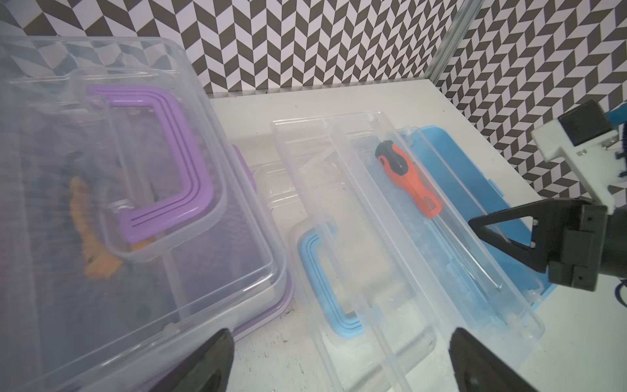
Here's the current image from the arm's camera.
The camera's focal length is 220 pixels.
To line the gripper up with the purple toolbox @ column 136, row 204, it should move eleven centimetres to the left and three centimetres up.
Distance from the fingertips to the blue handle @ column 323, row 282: sixteen centimetres.
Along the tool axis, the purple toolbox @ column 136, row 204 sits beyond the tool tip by five centimetres.
